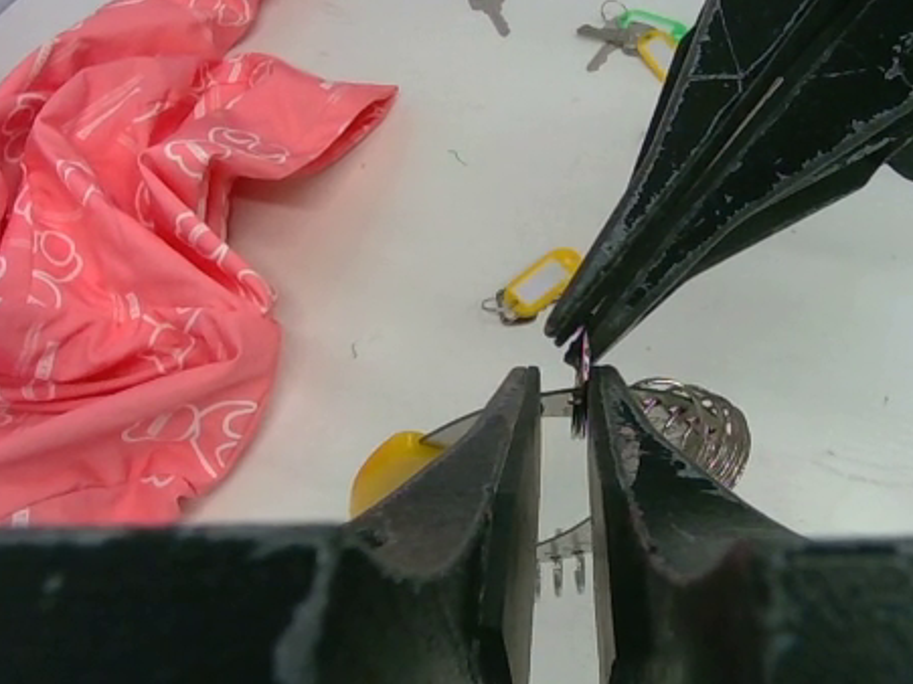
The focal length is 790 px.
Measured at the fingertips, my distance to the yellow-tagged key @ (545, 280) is 10.9 inches.
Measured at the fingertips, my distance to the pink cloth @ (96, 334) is 12.2 inches.
